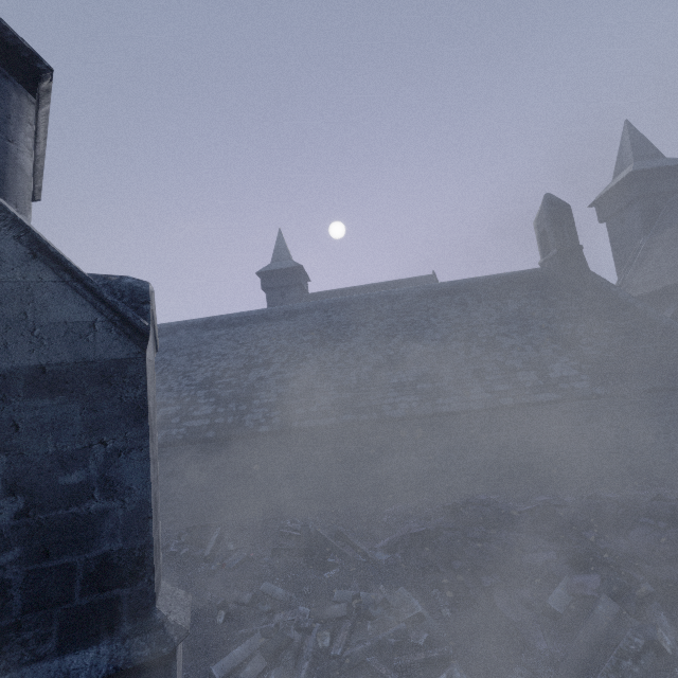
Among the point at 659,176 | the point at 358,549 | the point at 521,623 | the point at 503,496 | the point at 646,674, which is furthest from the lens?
the point at 659,176

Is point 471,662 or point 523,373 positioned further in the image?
point 523,373

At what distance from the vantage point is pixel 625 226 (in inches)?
915

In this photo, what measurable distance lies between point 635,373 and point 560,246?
8.90 meters

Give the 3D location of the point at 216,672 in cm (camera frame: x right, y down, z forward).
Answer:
(-168, 457, 465)

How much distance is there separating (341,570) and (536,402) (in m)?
8.19

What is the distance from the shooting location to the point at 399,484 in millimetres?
11602

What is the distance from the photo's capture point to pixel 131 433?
9.60 ft

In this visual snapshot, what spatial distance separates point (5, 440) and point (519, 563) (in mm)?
7992

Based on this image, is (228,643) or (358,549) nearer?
(228,643)

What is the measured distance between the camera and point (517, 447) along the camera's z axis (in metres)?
11.4

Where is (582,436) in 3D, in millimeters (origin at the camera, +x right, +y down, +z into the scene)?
(8046, 3243, 11219)

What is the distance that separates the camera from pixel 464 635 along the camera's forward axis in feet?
16.6

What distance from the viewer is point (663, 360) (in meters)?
11.9

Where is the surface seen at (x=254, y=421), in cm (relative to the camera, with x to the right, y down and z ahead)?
(-314, 306, 1262)

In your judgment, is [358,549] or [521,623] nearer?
[521,623]

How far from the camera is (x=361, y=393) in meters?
12.9

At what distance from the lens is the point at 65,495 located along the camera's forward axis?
2.69 meters

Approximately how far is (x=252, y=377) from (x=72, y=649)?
40.5 ft

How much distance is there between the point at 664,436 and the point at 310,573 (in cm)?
1189

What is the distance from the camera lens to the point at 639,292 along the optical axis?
19.1m

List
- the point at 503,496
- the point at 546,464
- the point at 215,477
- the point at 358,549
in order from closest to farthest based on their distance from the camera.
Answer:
the point at 358,549 → the point at 503,496 → the point at 546,464 → the point at 215,477

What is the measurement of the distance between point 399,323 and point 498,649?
41.4ft
